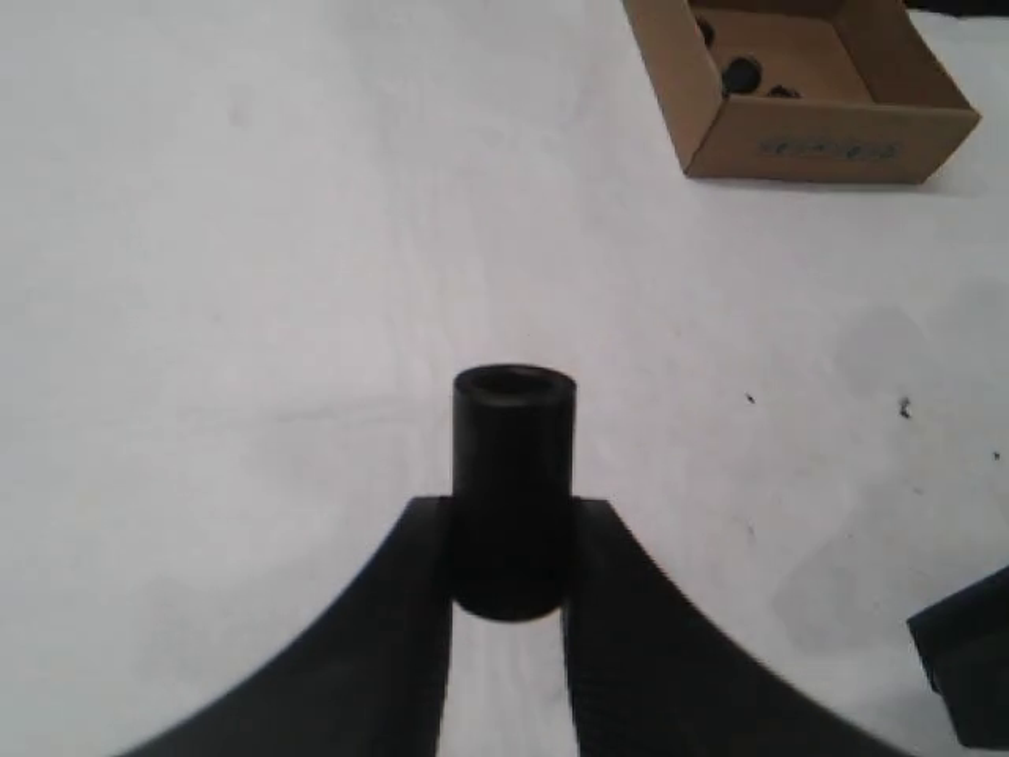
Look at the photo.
Width-wise, the black sleeve at pixel (513, 481) comes in at 17 mm.
Taking its longest dimension, the black sleeve at pixel (513, 481) measures about 38 mm.
The range from the camera to the black sleeve at pixel (513, 481) is 109 mm.
